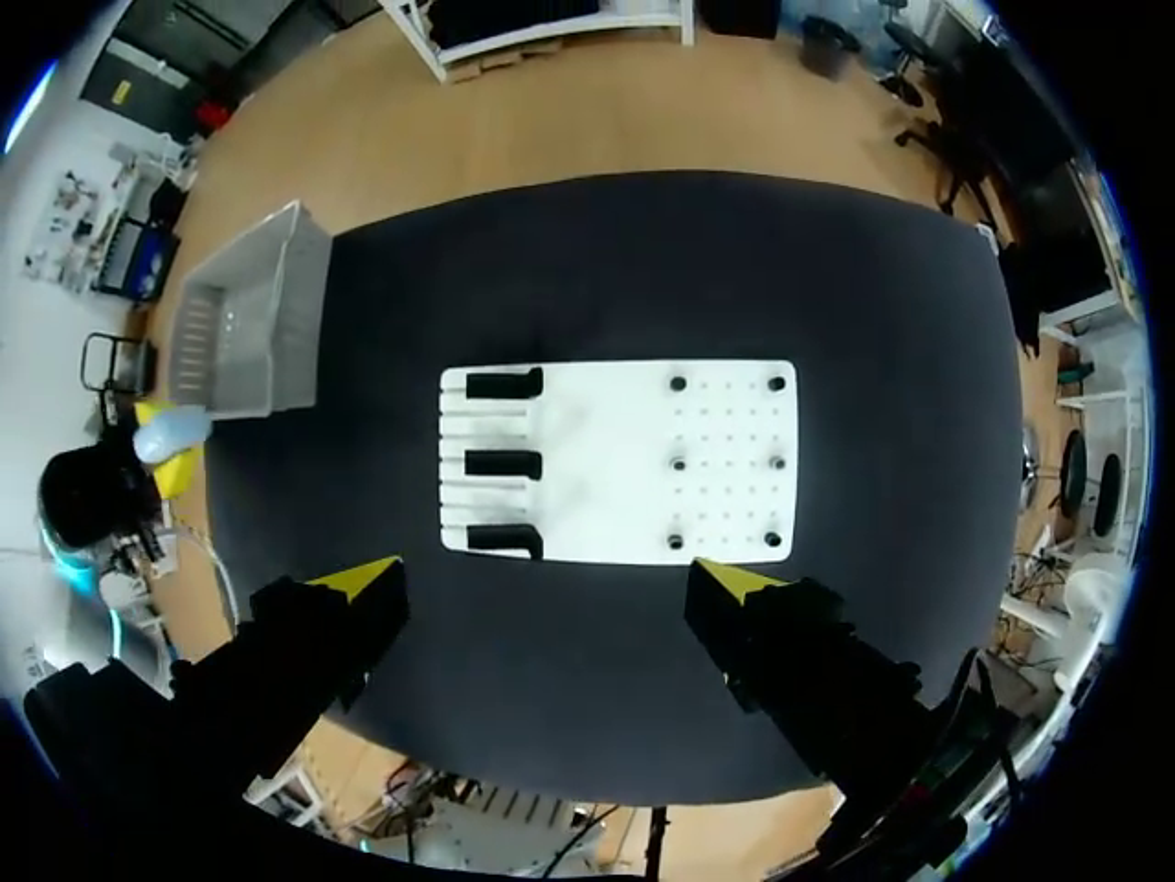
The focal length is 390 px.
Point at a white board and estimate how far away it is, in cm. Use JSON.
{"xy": [626, 471], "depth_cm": 29.5}
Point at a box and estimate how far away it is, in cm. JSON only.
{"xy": [248, 333], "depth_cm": 41.7}
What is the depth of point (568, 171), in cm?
112.4
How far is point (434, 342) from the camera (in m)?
0.34
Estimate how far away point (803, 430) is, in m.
0.27
